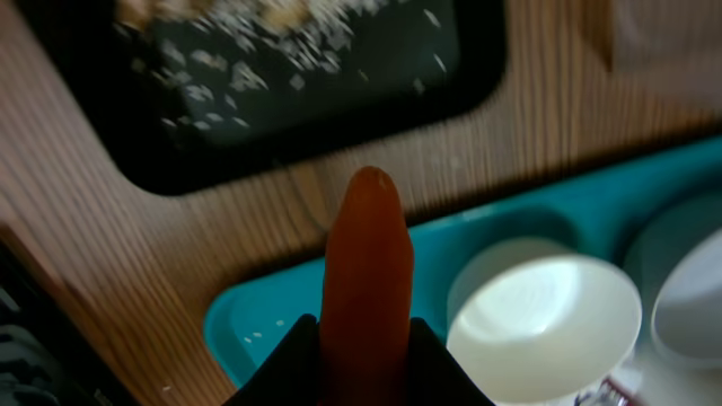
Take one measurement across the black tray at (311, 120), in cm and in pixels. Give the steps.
True size ≈ 19.0 cm
Edges: (76, 97), (485, 97)
Apparent size = 485 − 76 = 409 px
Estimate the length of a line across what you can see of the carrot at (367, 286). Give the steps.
True size ≈ 1.9 cm
Edges: (324, 284), (411, 290)
Apparent size = √((411 − 324)² + (290 − 284)²) = 87 px
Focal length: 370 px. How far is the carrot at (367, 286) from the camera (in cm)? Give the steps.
Depth = focal length × true size / apparent size = 370 × 1.9 / 87 = 8.1 cm
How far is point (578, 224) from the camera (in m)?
0.25
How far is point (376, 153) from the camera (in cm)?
22.0
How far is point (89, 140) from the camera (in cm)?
20.7
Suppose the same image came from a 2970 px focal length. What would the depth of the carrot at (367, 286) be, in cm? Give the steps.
Depth = focal length × true size / apparent size = 2970 × 1.9 / 87 = 64.9 cm
